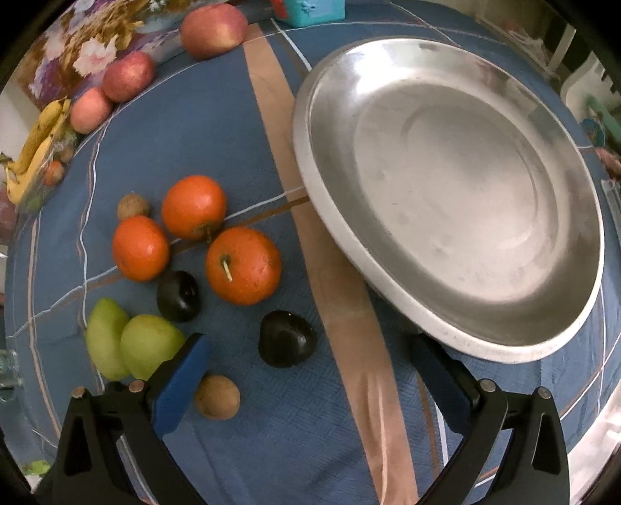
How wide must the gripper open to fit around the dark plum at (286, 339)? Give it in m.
0.026 m

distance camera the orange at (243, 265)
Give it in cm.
9.6 cm

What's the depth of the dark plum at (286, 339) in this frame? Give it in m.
0.099 m

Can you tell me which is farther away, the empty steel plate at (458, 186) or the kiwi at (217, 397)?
The empty steel plate

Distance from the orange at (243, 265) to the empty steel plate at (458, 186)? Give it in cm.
12.9 cm

